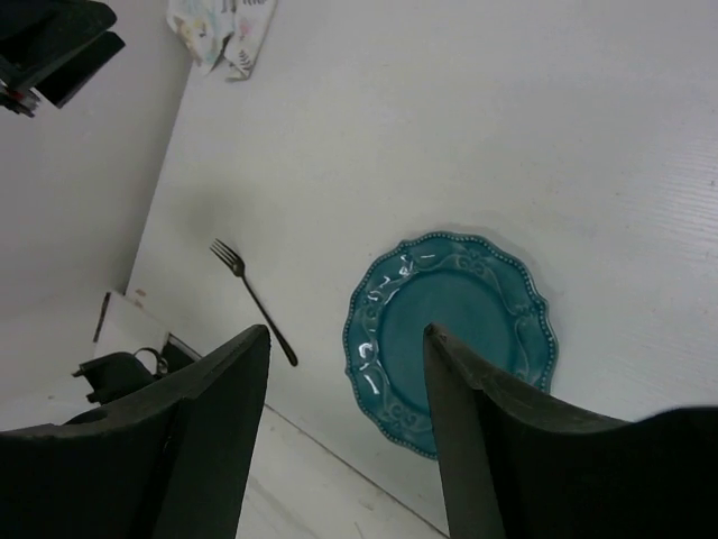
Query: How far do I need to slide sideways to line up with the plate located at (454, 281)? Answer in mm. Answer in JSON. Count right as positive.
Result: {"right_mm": 93}
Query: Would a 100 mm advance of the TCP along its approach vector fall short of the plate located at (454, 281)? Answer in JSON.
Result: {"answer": true}
